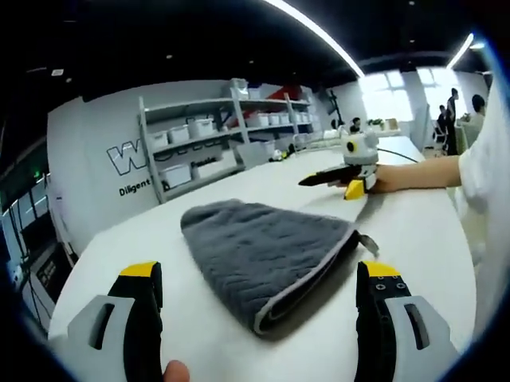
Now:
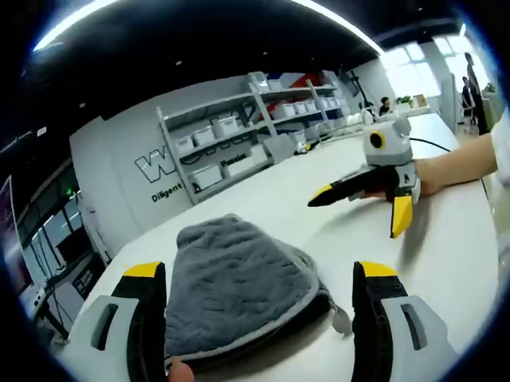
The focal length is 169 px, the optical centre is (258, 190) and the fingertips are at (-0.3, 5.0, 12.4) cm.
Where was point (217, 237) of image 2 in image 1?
[234, 213]
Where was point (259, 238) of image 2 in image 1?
[279, 211]
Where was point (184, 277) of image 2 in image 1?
[205, 249]
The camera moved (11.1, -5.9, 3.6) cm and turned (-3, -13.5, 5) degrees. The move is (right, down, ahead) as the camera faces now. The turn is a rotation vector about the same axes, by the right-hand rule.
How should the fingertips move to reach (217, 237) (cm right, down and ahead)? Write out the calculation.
Same point in image 1: (234, 213)
Lens distortion: small
With the camera's turn undone = (234, 213) rotated by (3, 13.5, -5) degrees = (276, 204)
Disparity in x = 276 - 217 = 59 px
Pixels from centre = 276 - 258 = 18 px
Depth = (focal length * move right - pixels from centre * move ahead) / disparity = (169 * 11.1 - 18 * 3.6) / 59 = (1875.9 - 64.8) / 59 = 1811.1 / 59 = 30.7 cm
Right of the camera: about -7.9 cm
Down from the camera: about 8.9 cm
Offset = (right, down, depth) - fingertips = (-7.9, 8.9, 30.7) - (-0.3, 5.0, 12.4) = (-7.6, 3.9, 18.3) cm
Would closing now pinch that exact spot? no
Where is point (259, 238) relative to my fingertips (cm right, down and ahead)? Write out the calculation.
Same point in image 1: (279, 211)
Lens distortion: small
With the camera's turn undone = (279, 211) rotated by (3, 13.5, -5) degrees = (323, 199)
Disparity in x = 323 - 259 = 64 px
Pixels from centre = 323 - 258 = 65 px
Depth = (focal length * move right - pixels from centre * move ahead) / disparity = (169 * 11.1 - 65 * 3.6) / 64 = (1875.9 - 234) / 64 = 1641.9 / 64 = 25.7 cm
Right of the camera = (x - centre x) * depth / focal length = (259 - 258) * 25.7 / 169 = 0.2 cm
Down from the camera = (y - centre y) * depth / focal length = (238 - 190) * 25.7 / 169 = 7.3 cm
Offset = (right, down, depth) - fingertips = (0.2, 7.3, 25.7) - (-0.3, 5.0, 12.4) = (0.5, 2.3, 13.3) cm
Would closing now pinch that exact spot? no
